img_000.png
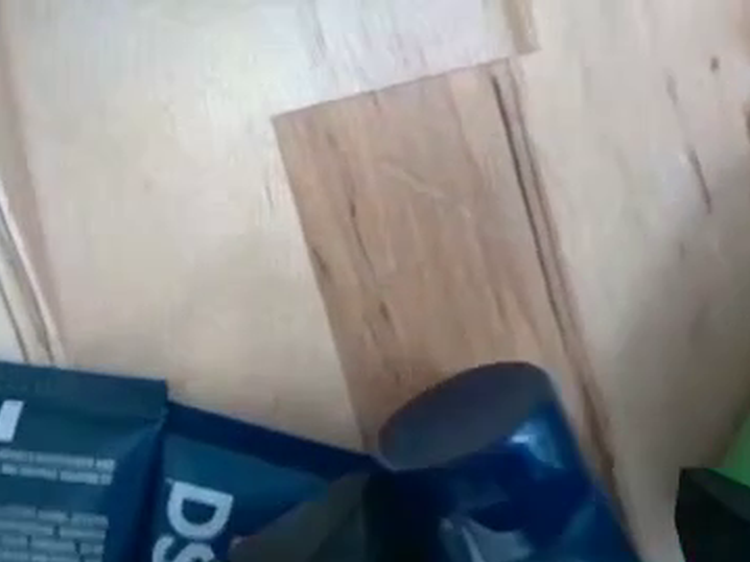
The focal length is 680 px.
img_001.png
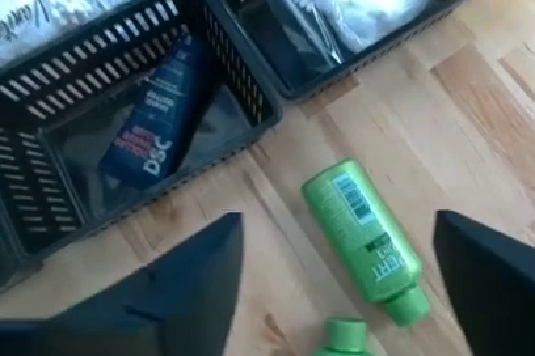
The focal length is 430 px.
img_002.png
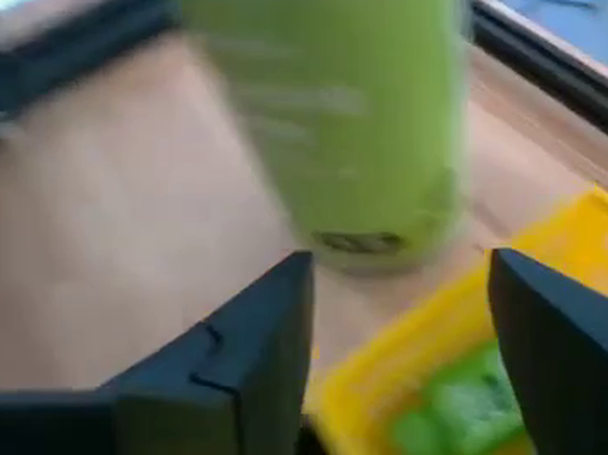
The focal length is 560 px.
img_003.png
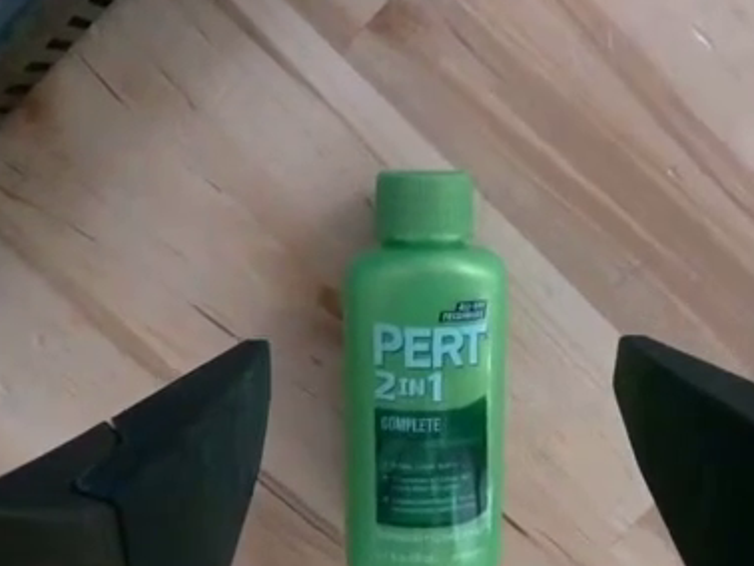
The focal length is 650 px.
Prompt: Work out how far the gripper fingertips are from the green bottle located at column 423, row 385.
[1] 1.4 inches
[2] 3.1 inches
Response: [1]

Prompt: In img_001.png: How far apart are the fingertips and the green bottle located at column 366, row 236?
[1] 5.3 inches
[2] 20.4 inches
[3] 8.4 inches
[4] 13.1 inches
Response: [1]

